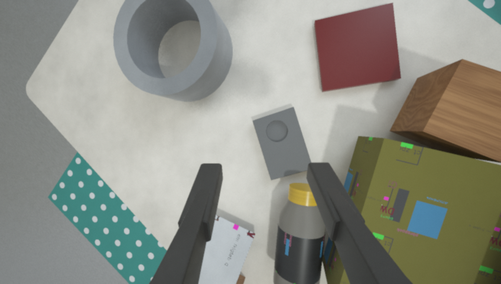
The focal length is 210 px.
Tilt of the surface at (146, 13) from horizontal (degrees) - 90 degrees
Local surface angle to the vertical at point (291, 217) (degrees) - 50 degrees
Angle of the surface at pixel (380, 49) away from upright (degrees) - 90 degrees
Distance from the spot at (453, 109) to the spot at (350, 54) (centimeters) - 9.4 cm
